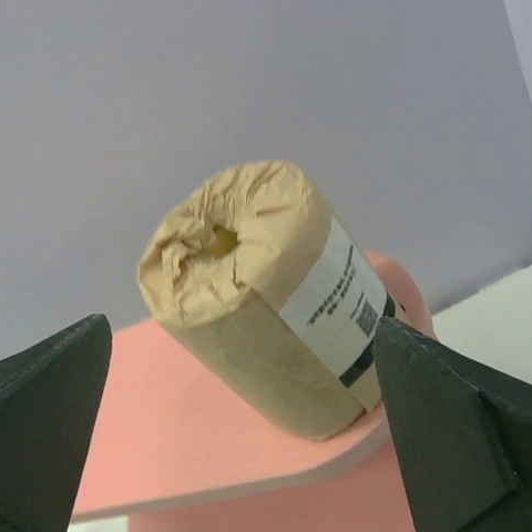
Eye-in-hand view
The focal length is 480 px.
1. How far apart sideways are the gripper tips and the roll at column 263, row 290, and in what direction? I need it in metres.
0.008 to the right
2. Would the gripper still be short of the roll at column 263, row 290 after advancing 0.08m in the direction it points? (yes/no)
No
